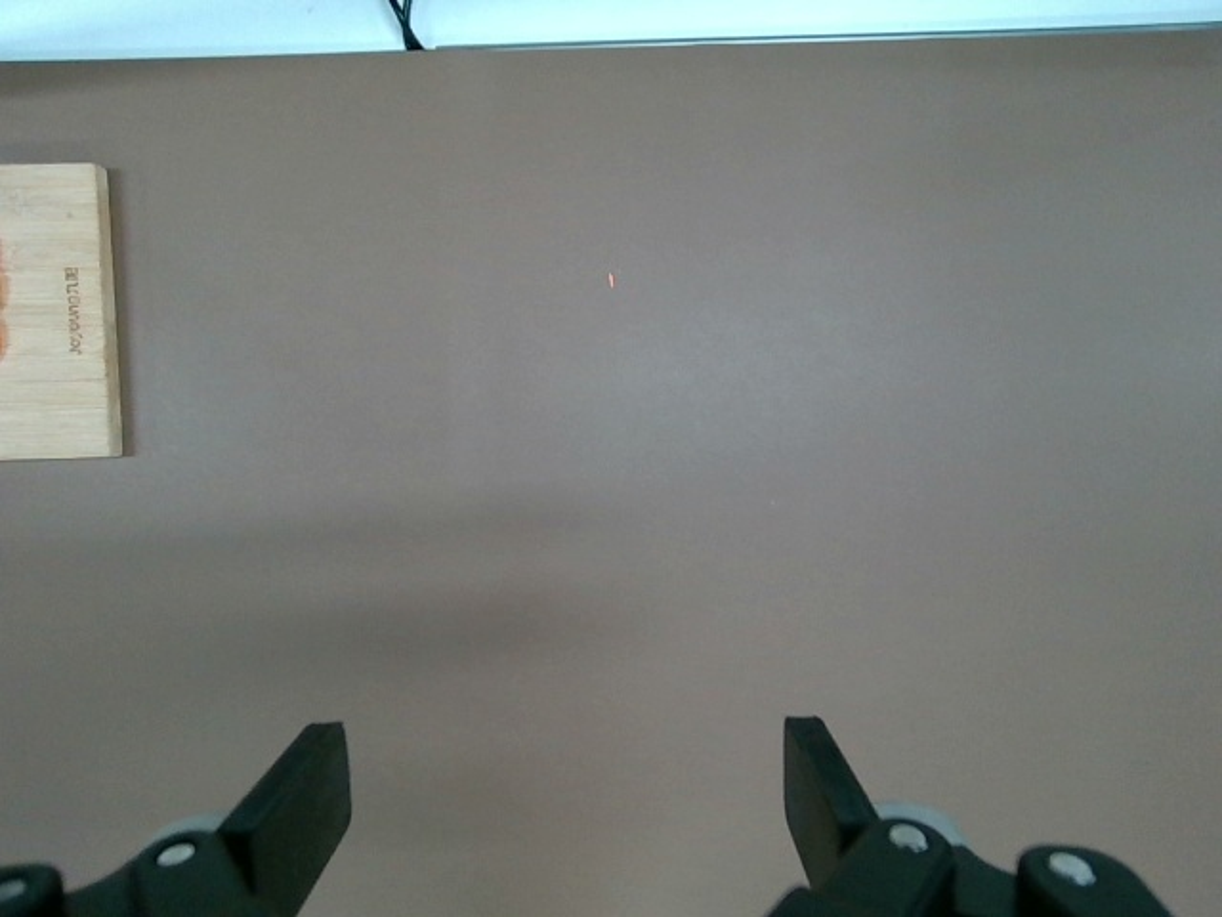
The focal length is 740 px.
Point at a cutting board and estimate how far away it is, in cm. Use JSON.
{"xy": [58, 276], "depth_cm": 59.3}
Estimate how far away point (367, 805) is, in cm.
63.4
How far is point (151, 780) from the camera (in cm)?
63.2
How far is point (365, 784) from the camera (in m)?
0.633
